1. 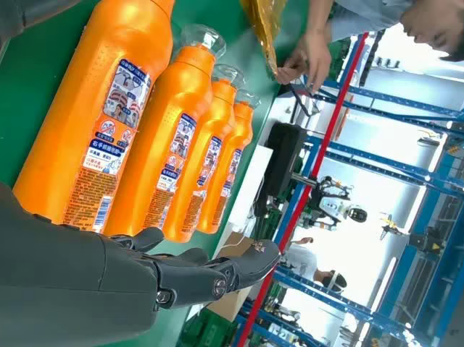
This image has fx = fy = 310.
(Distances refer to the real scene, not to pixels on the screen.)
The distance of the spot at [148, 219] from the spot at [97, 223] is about 10 centimeters.
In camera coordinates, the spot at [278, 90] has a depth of 97 centimeters.
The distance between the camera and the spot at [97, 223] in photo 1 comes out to 28 centimeters.
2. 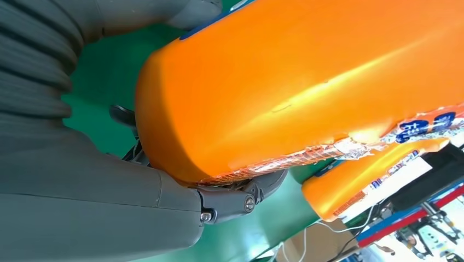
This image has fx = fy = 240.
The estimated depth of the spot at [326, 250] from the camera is 73 centimeters.
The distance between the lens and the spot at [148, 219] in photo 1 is 38 centimeters.
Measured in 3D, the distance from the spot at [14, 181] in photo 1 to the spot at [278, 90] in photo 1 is 83 centimeters.
